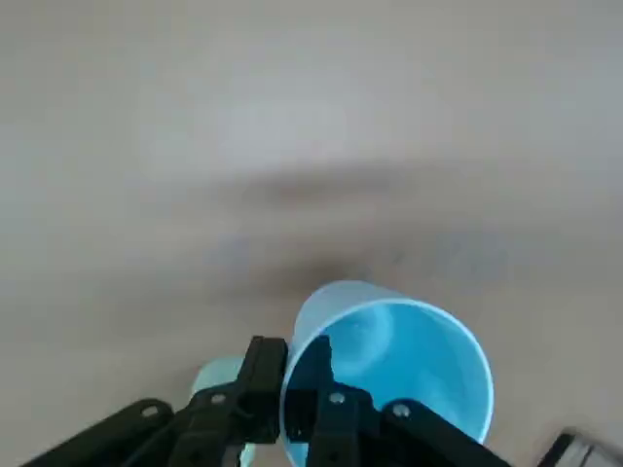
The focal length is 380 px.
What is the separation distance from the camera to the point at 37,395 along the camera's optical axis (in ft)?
1.18

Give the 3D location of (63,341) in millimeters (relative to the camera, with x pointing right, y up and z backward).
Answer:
(-235, -98, -350)

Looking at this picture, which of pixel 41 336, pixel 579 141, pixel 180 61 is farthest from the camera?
pixel 41 336

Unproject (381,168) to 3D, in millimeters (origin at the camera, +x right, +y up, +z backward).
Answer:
(58, 59, -326)

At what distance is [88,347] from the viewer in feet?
1.16

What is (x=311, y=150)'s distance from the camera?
0.32m

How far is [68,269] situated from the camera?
0.34m

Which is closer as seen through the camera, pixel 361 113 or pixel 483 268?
pixel 361 113

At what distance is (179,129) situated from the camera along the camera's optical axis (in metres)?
0.31

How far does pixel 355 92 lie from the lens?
0.31 metres

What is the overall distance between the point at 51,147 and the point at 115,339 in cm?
17.9

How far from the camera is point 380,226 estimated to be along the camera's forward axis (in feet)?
1.10

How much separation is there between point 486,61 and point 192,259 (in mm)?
303

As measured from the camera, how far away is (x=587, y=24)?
1.005 feet

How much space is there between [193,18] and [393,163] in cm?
20.0

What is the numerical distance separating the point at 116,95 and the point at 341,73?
0.18 m

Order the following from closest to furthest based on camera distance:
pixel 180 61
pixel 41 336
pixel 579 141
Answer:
pixel 180 61, pixel 579 141, pixel 41 336

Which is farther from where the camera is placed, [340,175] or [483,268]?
[483,268]

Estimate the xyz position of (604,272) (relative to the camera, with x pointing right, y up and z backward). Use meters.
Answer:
(0.274, -0.034, -0.353)

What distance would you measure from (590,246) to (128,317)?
17.07 inches

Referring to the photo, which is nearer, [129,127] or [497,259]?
[129,127]

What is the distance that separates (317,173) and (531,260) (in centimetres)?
21.5

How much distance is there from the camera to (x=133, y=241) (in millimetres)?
332
